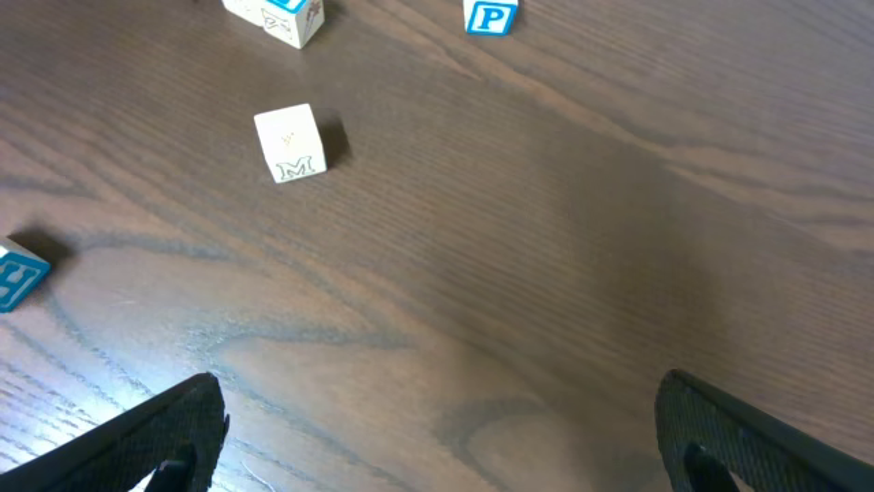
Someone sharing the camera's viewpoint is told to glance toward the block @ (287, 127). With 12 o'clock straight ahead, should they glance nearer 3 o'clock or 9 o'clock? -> 9 o'clock
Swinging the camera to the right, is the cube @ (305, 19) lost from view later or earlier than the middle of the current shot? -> earlier
